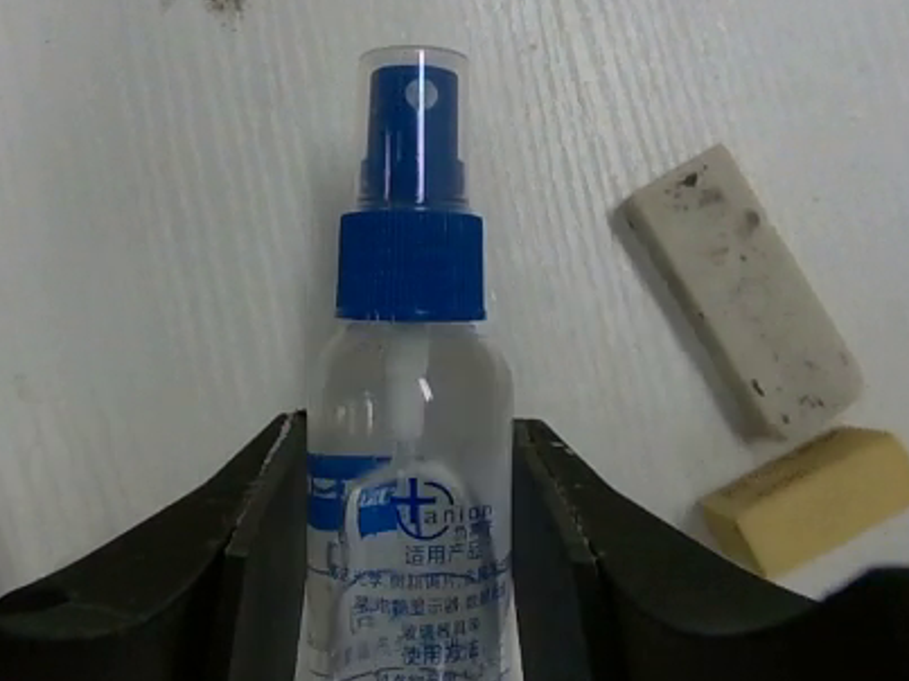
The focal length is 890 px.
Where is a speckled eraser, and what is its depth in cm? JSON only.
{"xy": [698, 219], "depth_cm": 16.4}
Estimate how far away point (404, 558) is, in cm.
12.6
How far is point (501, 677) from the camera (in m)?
0.134
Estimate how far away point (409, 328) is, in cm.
13.1
